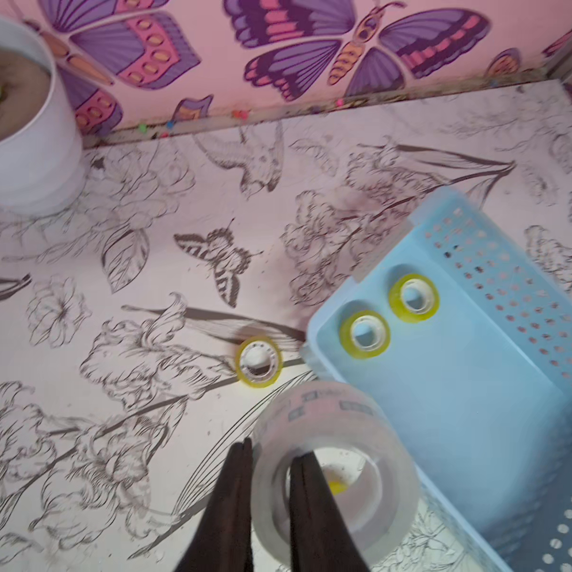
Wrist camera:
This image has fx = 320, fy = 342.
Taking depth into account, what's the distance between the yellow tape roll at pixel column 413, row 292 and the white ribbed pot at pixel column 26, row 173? 0.376m.
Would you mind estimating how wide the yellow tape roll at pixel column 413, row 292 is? 0.049m.
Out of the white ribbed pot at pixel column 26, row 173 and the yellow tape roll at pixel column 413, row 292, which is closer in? The white ribbed pot.
